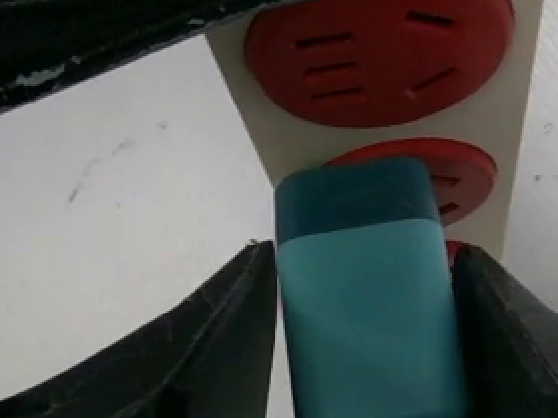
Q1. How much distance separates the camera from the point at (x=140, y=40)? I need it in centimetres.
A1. 8

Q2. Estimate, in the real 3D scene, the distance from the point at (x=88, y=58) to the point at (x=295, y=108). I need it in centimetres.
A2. 4

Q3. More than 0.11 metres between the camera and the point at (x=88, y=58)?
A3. No

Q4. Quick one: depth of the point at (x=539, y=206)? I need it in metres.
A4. 0.27

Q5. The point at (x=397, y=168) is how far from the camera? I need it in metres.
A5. 0.12

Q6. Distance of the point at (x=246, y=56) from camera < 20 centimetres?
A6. Yes

